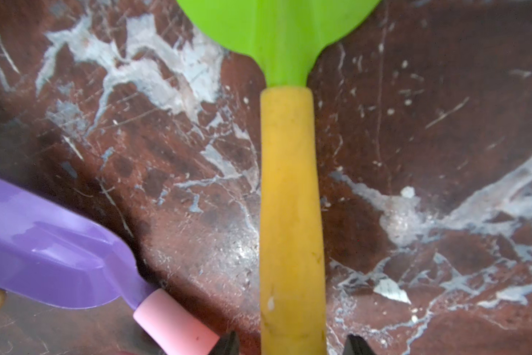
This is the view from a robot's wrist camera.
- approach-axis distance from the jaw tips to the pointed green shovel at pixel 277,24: 27 mm.
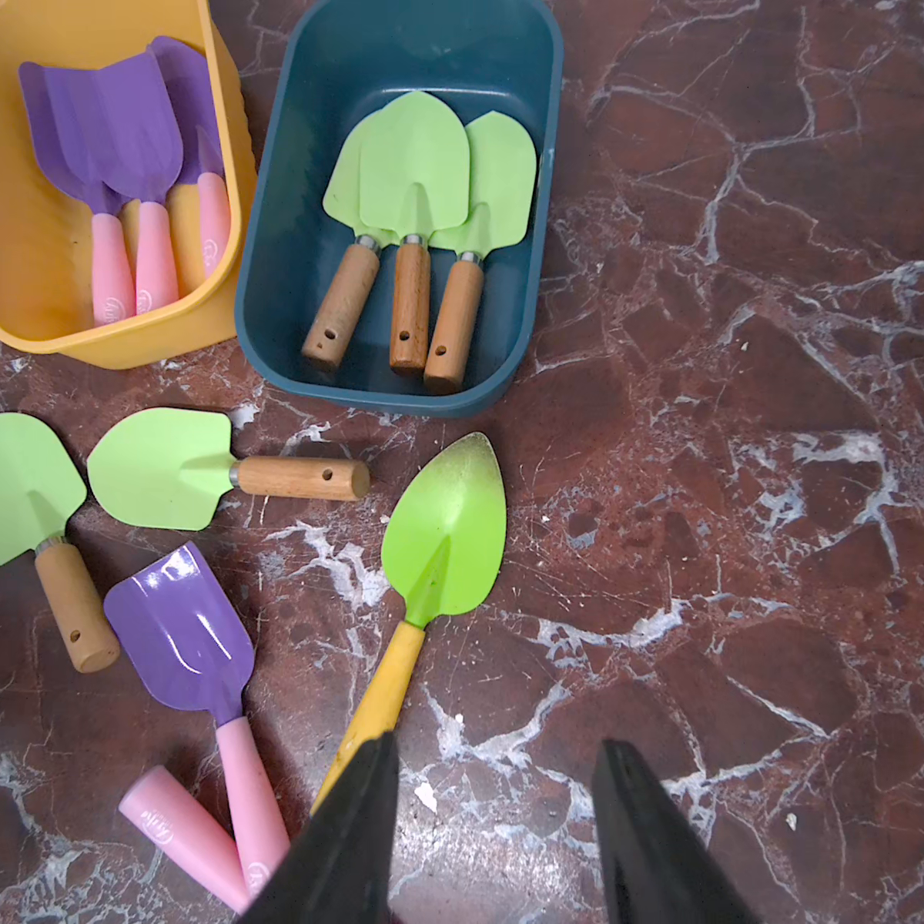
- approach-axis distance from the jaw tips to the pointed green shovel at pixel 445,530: 206 mm.
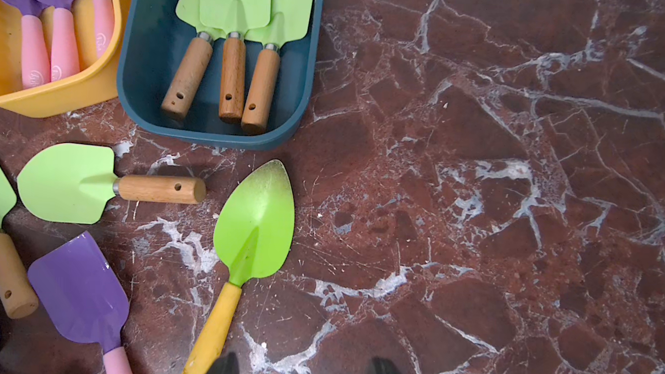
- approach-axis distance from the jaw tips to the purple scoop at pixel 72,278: 175 mm.
